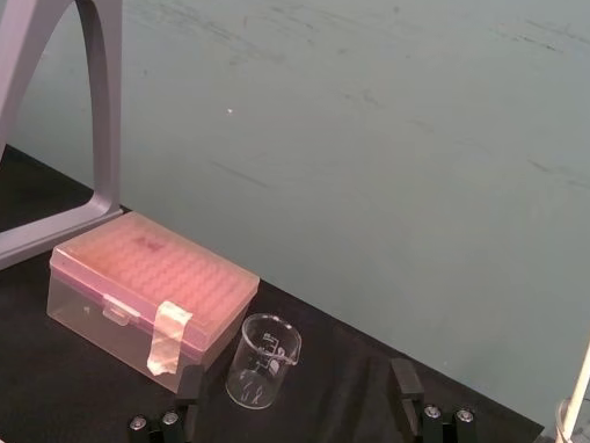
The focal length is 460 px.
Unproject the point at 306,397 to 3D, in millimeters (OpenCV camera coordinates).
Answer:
(8, 122, 319)

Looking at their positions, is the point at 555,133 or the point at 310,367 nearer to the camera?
the point at 310,367

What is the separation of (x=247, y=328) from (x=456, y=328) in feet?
1.547

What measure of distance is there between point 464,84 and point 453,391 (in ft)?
1.239

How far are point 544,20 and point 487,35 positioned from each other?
0.060m

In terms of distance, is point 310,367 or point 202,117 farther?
point 202,117

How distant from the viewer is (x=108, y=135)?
14.18 inches

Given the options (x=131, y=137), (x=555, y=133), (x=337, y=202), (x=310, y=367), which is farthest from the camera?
(x=131, y=137)

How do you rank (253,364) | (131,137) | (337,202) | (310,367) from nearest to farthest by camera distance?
(253,364) → (310,367) → (337,202) → (131,137)

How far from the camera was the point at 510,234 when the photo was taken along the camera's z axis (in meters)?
0.611

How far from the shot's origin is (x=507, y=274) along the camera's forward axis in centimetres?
62.7

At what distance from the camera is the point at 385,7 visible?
579 mm

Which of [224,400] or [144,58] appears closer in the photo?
[224,400]

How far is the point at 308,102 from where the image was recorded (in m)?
0.646

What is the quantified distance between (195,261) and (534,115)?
18.16 inches

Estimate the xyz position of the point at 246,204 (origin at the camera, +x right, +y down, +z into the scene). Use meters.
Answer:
(-0.078, -0.027, 0.725)

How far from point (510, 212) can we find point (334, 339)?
348 millimetres

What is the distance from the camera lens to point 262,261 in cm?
74.6

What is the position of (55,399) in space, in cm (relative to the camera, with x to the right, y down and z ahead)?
(-13.5, 10.0, 24.9)

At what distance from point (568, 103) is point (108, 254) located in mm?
537

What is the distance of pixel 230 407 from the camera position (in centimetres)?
28.8

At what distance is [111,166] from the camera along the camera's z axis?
0.381 metres

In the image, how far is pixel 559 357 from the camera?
63.5 centimetres
